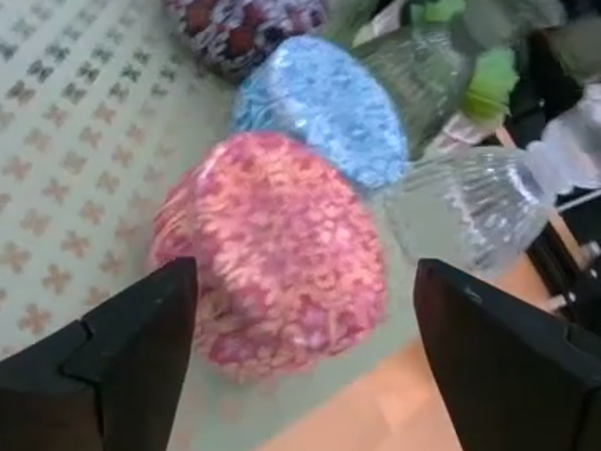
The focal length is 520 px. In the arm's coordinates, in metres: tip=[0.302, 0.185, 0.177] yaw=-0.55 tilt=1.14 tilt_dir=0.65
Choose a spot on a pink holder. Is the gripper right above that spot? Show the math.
Pink holder: at (276, 249)
Spot straight below the gripper: (262, 304)
Error right in the picture ≈ 0.004 m
Error up in the picture ≈ 0.015 m
Picture right, in the arm's axes = (cos(yaw), sin(yaw)) = (cos(-0.55), sin(-0.55)) = (0.853, -0.523)
Picture up, in the arm's axes = (-sin(yaw), cos(yaw)) = (0.523, 0.853)
Move = error right · picture right + error up · picture up = 0.004 · (0.853, -0.523) + 0.015 · (0.523, 0.853) = (0.011, 0.011) m
New position = tip + move = (0.302, 0.185) + (0.011, 0.011) = (0.313, 0.196) m
Length of the move = √(0.011² + 0.011²) = 0.016 m
Lined up (within 0.02 m)? 0.016 < 0.02, so yes
